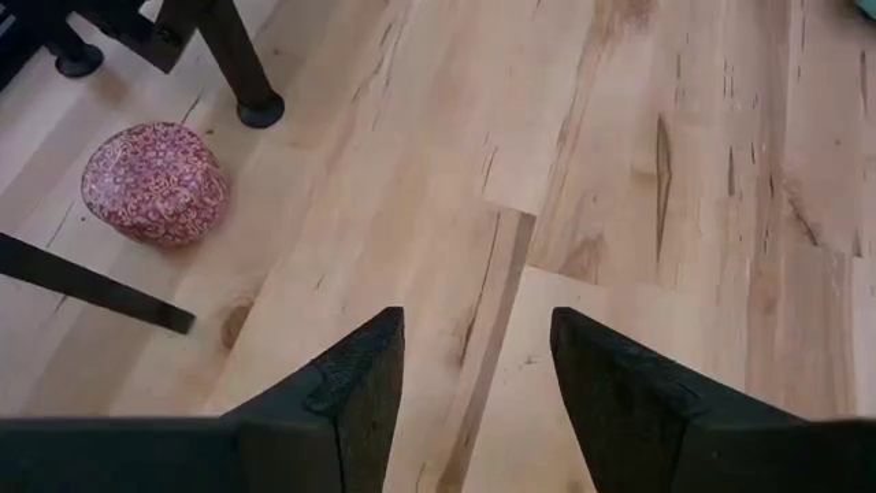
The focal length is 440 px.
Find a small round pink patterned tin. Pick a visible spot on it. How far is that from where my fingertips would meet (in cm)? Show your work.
Where the fingertips would meet: at (482, 328), depth ~ 11.0 cm
Small round pink patterned tin: at (153, 178), depth ~ 21.8 cm
Forward = object depth - fingertip depth = 21.8 - 11.0 = 10.8 cm
Right of the fingertips ~ -15.3 cm
Down from the fingertips ~ -5.5 cm
Distance = sqrt(forward**2 + right**2 + down**2) = sqrt(10.8**2 + (-15.3)**2 + (-5.5)**2) = 19.5 cm
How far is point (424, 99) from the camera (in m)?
0.285
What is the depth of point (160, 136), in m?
0.227
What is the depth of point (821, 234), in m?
0.247
